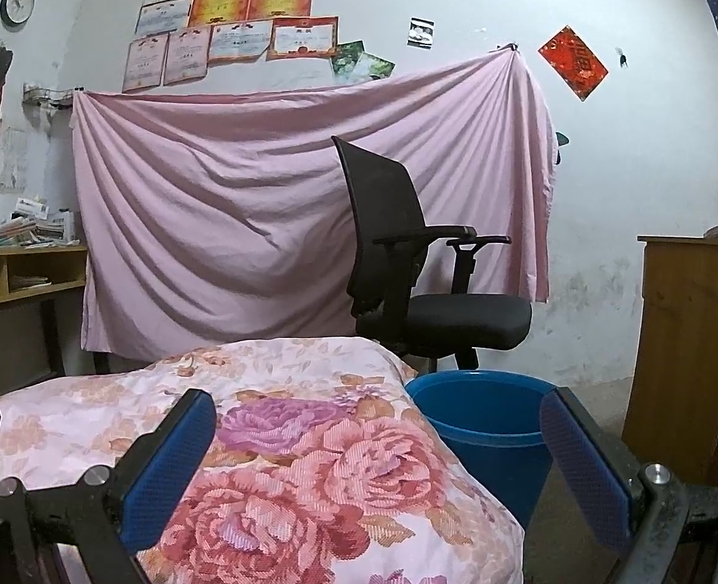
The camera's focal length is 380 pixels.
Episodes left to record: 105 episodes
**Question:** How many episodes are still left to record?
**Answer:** There are 105 episodes left to record.

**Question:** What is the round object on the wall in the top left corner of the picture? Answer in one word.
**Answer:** Clock

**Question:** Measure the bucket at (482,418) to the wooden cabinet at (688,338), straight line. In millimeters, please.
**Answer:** 514mm

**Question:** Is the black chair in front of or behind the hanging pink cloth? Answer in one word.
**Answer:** Front

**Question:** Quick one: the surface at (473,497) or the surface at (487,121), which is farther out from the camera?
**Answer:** the surface at (487,121)

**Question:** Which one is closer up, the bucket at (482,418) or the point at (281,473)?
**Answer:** the point at (281,473)

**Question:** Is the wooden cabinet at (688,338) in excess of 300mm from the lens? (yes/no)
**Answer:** yes

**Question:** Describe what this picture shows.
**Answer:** A gripper with two blue-padded fingers faces a room with a floral-covered surface, a blue bin, a black office chair and a pink cloth hung along the wall.

